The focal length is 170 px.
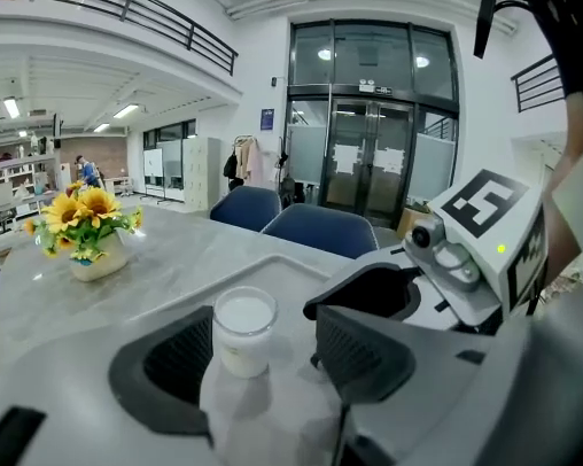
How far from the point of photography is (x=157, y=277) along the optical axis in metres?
0.271

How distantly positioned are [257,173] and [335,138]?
1772 millimetres

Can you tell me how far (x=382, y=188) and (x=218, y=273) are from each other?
12.225 feet

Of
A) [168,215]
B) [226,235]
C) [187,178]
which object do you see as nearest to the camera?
[226,235]

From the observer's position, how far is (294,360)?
0.174 meters

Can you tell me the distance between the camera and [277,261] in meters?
0.355

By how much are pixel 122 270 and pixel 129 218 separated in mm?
116

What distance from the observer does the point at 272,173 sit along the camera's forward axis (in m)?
3.286

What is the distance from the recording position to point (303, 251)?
0.458 m

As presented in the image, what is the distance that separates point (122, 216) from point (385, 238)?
11.213ft

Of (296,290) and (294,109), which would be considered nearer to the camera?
(296,290)

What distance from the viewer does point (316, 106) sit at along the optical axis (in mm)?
3154

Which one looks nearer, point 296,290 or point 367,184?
point 296,290

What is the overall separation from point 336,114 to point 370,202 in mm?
1934

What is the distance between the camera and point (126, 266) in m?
0.272

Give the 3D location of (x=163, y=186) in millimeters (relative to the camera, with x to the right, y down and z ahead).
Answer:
(-4178, -1527, 4650)

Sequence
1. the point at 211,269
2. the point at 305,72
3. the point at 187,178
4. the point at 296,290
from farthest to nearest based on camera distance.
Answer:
the point at 187,178 → the point at 305,72 → the point at 211,269 → the point at 296,290

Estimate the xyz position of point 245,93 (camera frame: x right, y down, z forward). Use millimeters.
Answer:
(-952, -3128, 3107)

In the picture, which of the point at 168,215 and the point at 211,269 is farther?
the point at 168,215

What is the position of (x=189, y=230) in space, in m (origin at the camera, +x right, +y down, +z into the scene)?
(-0.321, -0.007, 0.491)

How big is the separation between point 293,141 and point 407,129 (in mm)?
2363

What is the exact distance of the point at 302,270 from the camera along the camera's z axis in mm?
335

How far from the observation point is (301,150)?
3.527 m
